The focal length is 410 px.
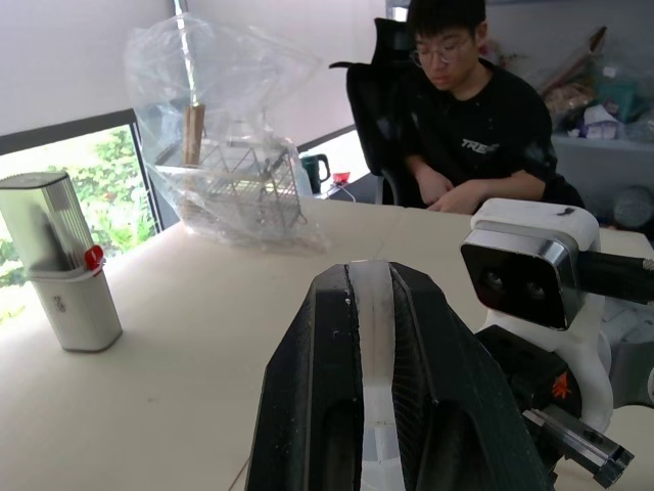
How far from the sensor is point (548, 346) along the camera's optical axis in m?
0.17

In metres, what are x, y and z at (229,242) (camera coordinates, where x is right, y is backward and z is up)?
(-0.154, -0.633, 0.006)

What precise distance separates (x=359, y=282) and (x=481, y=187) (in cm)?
96.1

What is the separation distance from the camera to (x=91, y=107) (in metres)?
0.81

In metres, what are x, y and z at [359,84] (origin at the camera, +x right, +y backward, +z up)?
(0.084, -1.078, 0.436)

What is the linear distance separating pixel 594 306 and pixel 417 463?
13.4 centimetres

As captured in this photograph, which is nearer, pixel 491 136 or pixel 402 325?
pixel 402 325

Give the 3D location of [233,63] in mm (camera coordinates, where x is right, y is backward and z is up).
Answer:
(-120, -512, 234)

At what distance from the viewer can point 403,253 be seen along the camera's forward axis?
0.61 m

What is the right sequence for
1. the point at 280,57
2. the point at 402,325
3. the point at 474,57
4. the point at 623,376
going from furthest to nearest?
1. the point at 474,57
2. the point at 280,57
3. the point at 623,376
4. the point at 402,325

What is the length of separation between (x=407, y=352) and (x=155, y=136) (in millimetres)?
562

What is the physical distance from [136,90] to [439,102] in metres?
0.75

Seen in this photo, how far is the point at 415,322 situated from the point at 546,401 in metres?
0.11

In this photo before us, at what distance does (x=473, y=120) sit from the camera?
99.7cm

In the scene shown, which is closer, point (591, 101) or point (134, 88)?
point (134, 88)

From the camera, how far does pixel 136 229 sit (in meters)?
1.04

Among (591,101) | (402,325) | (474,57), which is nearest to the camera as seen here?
(402,325)

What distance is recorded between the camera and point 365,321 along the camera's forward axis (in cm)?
8.7

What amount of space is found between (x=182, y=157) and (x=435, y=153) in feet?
2.39

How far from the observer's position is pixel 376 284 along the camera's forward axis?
0.09 meters

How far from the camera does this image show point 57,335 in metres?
0.42

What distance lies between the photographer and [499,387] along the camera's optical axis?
2.47 inches

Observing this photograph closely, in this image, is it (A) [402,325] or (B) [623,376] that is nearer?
(A) [402,325]
